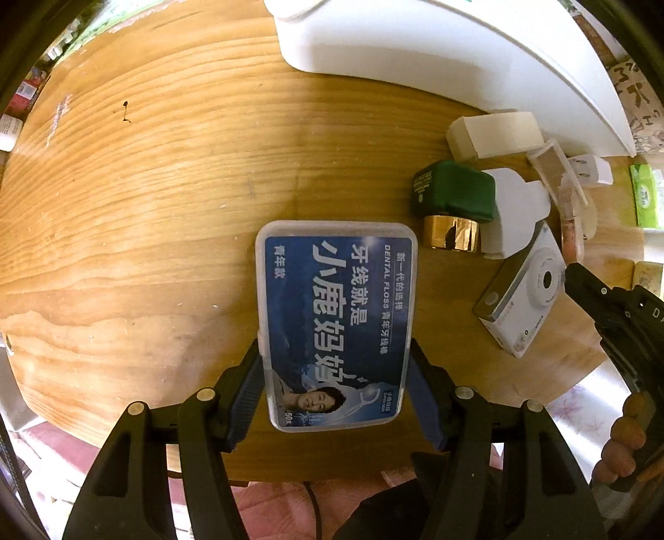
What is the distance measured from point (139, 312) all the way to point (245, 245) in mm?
82

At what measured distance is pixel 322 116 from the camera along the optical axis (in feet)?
0.404

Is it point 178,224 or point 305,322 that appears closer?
point 305,322

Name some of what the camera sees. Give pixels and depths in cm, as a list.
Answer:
- dental floss box [336,315]: 8.4 cm
- cream block [493,135]: 10.2 cm
- dark green box [454,192]: 10.1 cm
- gold cap [452,232]: 11.1 cm
- wooden table [145,207]: 11.6 cm

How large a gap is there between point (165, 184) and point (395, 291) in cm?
13.4

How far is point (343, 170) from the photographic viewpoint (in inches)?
5.09

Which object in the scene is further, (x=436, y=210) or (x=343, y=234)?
(x=436, y=210)

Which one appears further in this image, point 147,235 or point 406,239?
point 147,235

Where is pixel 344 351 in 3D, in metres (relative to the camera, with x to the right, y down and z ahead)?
(0.004, 0.025, 0.086)

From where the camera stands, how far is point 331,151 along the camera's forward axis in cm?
12.7

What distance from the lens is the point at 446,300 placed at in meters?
0.147

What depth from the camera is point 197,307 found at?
5.05 inches

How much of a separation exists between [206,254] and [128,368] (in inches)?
4.09

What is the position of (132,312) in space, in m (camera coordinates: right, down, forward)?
(-0.125, 0.021, 0.122)

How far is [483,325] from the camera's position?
155mm

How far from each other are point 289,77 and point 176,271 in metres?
0.131

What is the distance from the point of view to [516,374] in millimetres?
169

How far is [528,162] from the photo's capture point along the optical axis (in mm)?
144
